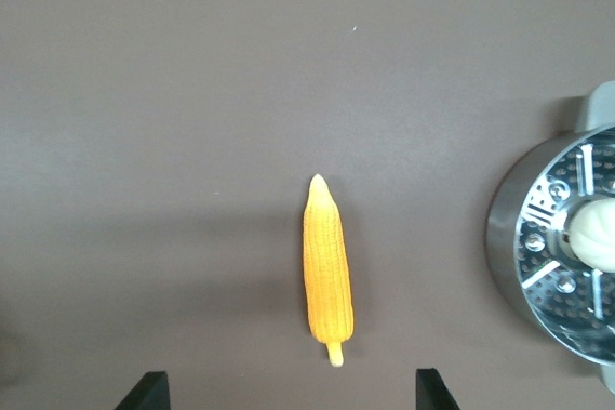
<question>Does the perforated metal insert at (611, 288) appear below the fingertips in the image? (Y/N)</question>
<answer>N</answer>
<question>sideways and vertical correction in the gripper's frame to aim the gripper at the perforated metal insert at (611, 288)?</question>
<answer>right by 33.3 centimeters, down by 4.5 centimeters</answer>
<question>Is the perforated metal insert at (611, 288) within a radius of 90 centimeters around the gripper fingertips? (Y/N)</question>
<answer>Y</answer>
